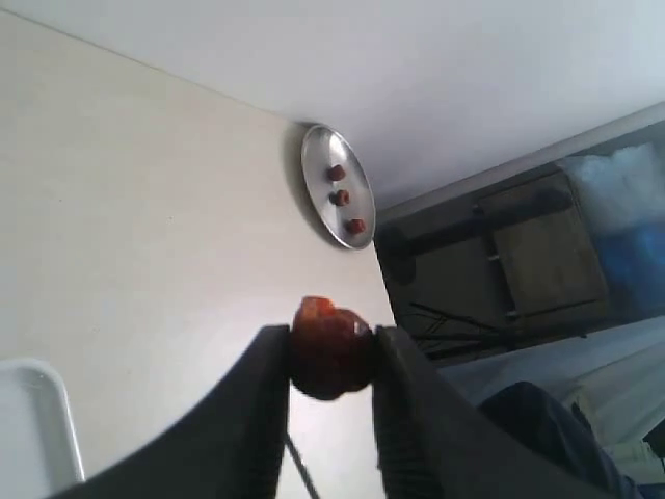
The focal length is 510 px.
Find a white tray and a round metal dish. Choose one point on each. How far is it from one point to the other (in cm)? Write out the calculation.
White tray: pixel (40, 460), depth ≈ 33.6 cm
Round metal dish: pixel (326, 150), depth ≈ 82.4 cm
Offset across the image ≈ 33.0 cm
Depth offset = 82.4 - 33.6 = 48.8 cm
Total distance = √(offset across the image² + depth offset²) = √(33.0² + 48.8²) = 58.9 cm
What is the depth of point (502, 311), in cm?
353.2
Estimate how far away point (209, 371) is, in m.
0.480
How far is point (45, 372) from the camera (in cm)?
35.1
